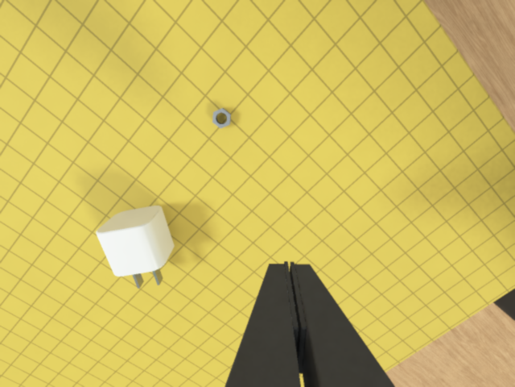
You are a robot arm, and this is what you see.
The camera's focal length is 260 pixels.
Question: What's the depth to the plug at (137,243)?
A) 3.0 inches B) 0.9 inches C) 5.7 inches D) 1.6 inches
Answer: C

Question: How far do I shift left or right to line up with the plug at (137,243)?
A) 3.1 inches to the right B) 3.1 inches to the left
Answer: B

Question: What translation, sideways and vertical only, points the jaws at the nut at (216,120)?
A) 1.4 inches to the left / 1.9 inches down B) 1.4 inches to the right / 1.9 inches up C) 1.4 inches to the right / 1.9 inches down D) 1.4 inches to the left / 1.9 inches up
Answer: D

